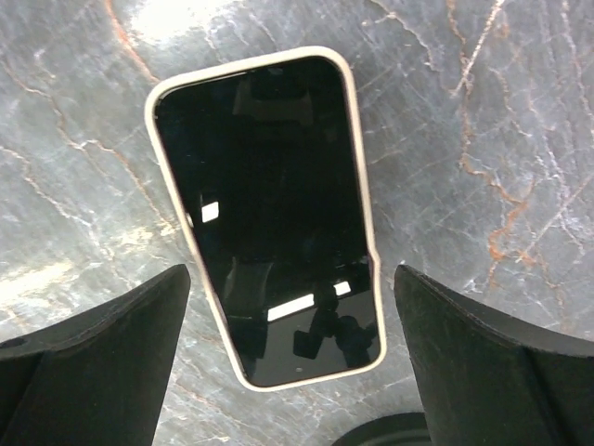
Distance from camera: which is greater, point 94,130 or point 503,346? Point 94,130
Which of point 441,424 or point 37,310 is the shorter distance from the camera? Point 441,424
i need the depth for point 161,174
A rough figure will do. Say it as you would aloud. Fifteen centimetres
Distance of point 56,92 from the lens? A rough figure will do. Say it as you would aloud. Thirteen centimetres
